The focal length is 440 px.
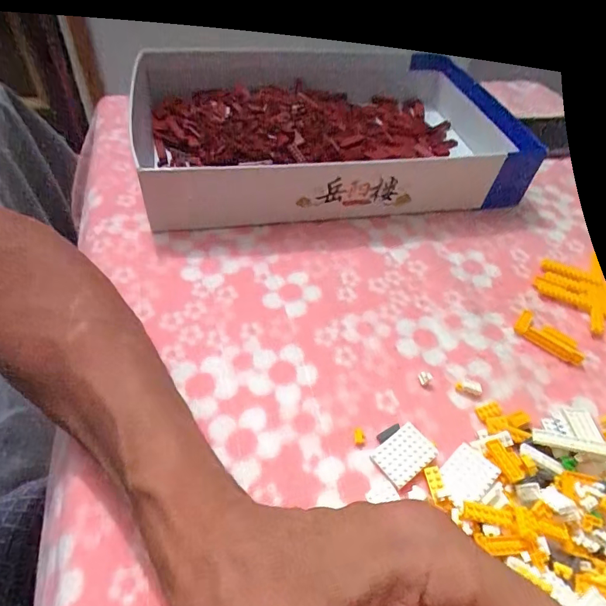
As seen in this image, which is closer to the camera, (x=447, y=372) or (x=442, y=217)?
(x=447, y=372)

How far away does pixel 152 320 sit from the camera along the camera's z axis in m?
0.297

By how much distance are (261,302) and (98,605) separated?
19.4 centimetres

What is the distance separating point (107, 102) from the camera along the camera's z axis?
48.7cm

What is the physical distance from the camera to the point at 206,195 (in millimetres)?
343

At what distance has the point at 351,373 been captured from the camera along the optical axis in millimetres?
287

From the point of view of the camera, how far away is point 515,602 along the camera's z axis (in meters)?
0.123

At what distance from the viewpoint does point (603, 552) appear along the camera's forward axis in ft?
0.720

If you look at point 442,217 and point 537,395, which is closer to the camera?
point 537,395

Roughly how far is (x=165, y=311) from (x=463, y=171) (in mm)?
284

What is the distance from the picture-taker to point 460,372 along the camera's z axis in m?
0.297

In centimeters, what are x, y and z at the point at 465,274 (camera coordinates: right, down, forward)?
(13.5, -2.4, 36.5)

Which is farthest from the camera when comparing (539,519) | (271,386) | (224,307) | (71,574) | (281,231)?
(281,231)

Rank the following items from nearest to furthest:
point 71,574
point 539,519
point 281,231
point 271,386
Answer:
point 71,574
point 539,519
point 271,386
point 281,231

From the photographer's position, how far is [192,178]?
0.321 m

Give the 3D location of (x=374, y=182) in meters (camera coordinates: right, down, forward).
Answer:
(0.061, -0.103, 0.376)

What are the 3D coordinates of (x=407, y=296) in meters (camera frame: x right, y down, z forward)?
(0.082, -0.005, 0.342)

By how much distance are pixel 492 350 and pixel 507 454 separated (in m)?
0.084

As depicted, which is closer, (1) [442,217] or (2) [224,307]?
(2) [224,307]

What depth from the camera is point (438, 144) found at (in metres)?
0.514

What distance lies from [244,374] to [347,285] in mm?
114

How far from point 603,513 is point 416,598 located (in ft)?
0.525

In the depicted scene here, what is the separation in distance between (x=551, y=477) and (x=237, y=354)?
19.8 cm
